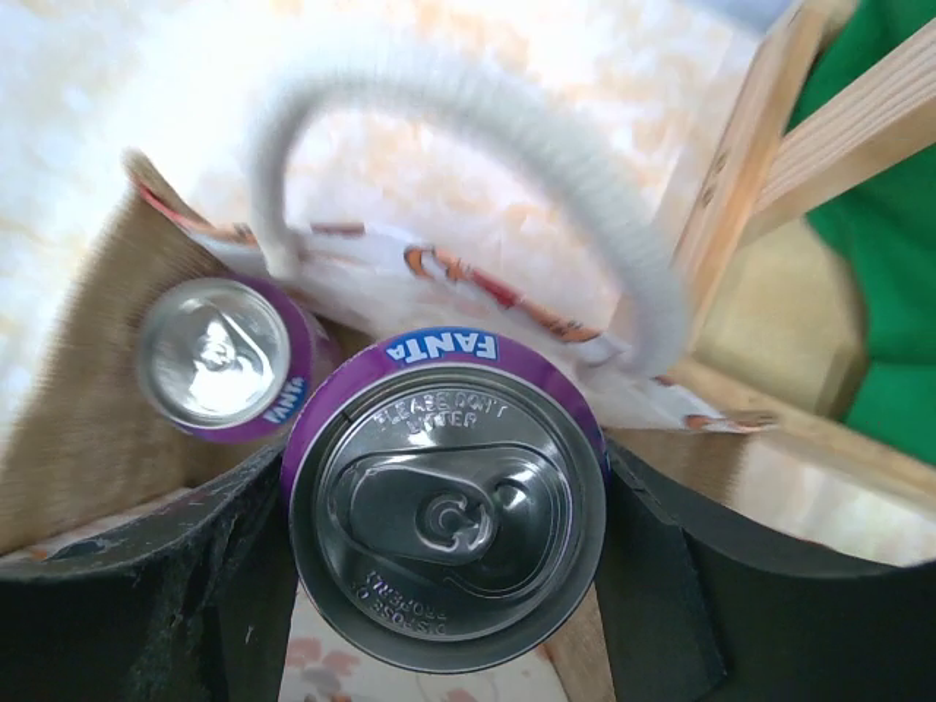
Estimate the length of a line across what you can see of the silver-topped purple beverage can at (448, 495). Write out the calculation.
True size ≈ 6.0 cm
Opposite edges: (420, 331), (478, 668)
Apparent size = sqrt((478 - 420)^2 + (668 - 331)^2) = 342 px
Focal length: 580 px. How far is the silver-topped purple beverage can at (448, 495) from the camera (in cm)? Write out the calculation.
Depth = focal length * true size / apparent size = 580 * 6.0 / 342 = 10.2 cm
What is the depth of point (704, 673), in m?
0.071
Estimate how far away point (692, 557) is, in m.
0.075
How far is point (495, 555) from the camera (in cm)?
9.9
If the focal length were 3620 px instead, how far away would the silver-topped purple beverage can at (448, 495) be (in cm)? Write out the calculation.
Depth = focal length * true size / apparent size = 3620 * 6.0 / 342 = 63.5 cm
